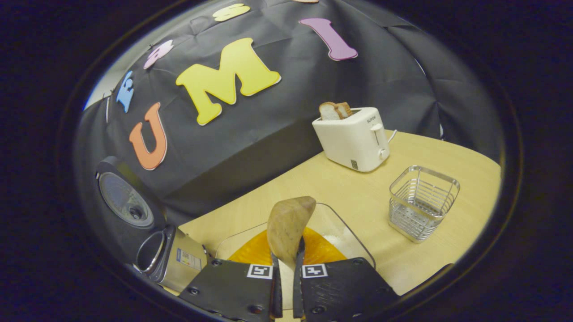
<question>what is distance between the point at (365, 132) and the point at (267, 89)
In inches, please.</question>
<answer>About 13.9 inches.</answer>
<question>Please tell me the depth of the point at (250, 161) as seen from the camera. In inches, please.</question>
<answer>About 21.5 inches.</answer>
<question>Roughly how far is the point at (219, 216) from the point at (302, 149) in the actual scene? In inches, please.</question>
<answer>About 17.4 inches.</answer>
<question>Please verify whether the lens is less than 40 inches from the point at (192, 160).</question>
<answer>Yes.</answer>
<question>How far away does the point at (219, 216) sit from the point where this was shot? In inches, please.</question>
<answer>About 20.4 inches.</answer>
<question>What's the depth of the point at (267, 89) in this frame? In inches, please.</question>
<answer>About 16.5 inches.</answer>
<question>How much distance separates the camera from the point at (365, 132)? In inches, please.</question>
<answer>About 11.4 inches.</answer>
